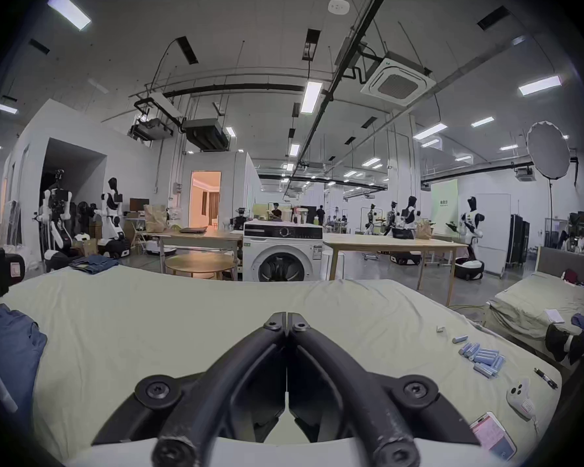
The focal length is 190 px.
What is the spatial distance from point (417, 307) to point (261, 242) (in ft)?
3.391

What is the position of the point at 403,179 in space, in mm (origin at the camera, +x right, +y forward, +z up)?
(3905, 5577, 1867)

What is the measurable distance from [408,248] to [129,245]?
4371 millimetres

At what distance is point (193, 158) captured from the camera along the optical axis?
5.556m

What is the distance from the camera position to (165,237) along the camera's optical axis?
128.8cm

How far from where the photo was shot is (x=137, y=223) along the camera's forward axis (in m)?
3.436

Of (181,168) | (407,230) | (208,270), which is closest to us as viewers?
(208,270)

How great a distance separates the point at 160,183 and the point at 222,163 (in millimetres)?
2192

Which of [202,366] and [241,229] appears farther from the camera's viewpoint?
[241,229]

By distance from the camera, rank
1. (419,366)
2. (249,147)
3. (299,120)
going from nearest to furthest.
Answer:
(419,366) < (299,120) < (249,147)

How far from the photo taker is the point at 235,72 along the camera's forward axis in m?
3.147

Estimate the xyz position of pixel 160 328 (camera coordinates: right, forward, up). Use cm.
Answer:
(-37.4, 40.1, -27.3)

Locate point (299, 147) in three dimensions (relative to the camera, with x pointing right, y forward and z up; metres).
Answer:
(0.308, 7.191, 3.535)

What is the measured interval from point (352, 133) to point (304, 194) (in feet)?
12.479

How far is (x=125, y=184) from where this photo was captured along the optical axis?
11.843ft

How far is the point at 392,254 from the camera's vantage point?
12.786ft

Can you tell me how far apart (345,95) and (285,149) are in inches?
155.28

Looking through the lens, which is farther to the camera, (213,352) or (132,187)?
(132,187)

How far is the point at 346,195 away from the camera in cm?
780.7

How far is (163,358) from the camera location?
29.3cm

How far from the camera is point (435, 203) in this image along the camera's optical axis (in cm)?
404.1

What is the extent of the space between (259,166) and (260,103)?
3127 mm

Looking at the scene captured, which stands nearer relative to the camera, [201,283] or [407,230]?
[201,283]
